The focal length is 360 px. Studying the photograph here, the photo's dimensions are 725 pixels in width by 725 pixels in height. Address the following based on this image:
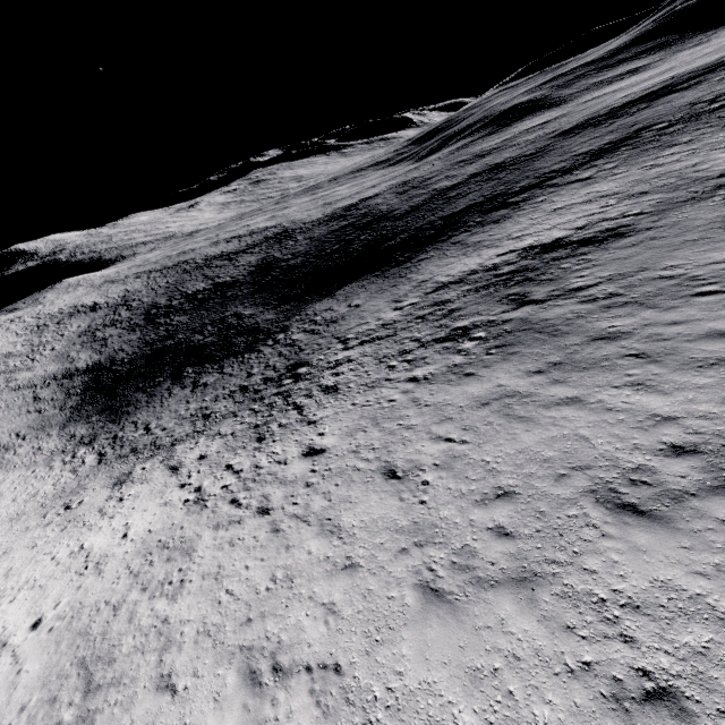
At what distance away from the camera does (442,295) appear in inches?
987

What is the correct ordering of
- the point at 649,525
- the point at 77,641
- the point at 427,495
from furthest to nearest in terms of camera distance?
the point at 77,641 > the point at 427,495 > the point at 649,525

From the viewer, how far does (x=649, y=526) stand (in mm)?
6668

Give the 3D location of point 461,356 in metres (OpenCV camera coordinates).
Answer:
(4.48, -0.28, 16.39)

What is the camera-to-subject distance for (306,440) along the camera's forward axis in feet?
54.9

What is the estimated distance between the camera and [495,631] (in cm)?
625

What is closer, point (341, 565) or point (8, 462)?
point (341, 565)

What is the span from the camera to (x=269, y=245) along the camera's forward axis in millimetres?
75438

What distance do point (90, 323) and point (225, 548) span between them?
244 ft

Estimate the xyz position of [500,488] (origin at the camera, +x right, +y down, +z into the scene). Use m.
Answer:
(3.41, 3.13, 8.98)

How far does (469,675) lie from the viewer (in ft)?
19.2

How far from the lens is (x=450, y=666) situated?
19.9ft

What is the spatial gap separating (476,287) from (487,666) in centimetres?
2044

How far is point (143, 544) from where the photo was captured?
1507 cm

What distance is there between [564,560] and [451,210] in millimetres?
42673

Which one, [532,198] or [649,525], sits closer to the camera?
[649,525]

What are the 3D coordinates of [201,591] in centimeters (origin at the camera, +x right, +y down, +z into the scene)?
(-470, 668, 1055)

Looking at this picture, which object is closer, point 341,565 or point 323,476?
point 341,565

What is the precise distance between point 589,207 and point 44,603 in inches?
1403

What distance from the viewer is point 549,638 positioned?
19.1ft

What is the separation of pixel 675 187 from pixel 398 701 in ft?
91.0

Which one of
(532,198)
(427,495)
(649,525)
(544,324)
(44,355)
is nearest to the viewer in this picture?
(649,525)

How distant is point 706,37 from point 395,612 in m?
118
